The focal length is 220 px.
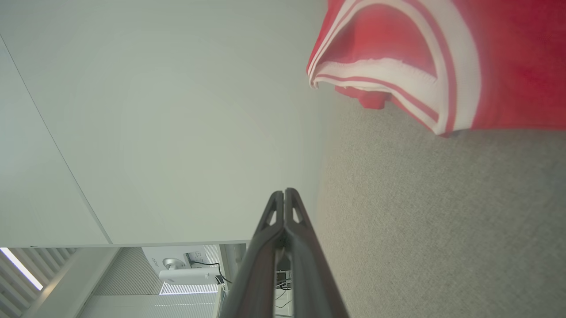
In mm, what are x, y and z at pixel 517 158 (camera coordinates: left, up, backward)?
(-117, 0, -103)

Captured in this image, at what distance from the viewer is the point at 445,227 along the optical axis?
0.487 feet

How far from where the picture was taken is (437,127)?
121 mm

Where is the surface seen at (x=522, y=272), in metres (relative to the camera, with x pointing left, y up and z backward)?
(-0.122, -0.058, -0.103)

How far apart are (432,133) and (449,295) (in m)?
0.115

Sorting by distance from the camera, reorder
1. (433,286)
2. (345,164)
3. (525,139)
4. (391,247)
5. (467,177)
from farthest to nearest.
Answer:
(345,164) → (391,247) → (433,286) → (467,177) → (525,139)

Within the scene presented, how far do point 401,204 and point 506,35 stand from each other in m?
0.141

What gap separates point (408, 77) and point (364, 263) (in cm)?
23.3

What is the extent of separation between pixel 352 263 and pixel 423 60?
0.279 meters

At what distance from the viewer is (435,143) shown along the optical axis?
15.4 cm

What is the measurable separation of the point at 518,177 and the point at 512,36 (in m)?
0.067

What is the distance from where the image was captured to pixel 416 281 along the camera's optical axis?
180 millimetres

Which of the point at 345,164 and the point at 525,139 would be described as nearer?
the point at 525,139

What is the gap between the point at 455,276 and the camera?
0.143 m

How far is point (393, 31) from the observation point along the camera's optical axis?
0.134 metres

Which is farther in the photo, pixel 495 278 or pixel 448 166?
pixel 448 166

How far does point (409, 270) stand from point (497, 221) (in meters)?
0.097

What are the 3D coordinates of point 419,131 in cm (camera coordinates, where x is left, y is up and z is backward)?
(-10.8, 2.1, -17.0)

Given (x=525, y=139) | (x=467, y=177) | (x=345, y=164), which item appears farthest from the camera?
(x=345, y=164)

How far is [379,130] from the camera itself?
0.742 feet

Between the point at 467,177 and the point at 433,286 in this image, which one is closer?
the point at 467,177

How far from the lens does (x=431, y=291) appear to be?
0.539 ft

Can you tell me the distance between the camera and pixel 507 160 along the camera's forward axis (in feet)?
0.355
